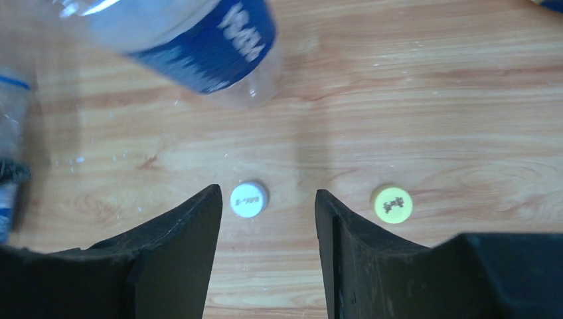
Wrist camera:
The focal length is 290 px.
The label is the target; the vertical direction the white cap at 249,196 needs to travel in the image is up.
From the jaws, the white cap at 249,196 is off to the left as seen in the photo.
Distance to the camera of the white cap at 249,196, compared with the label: farther.
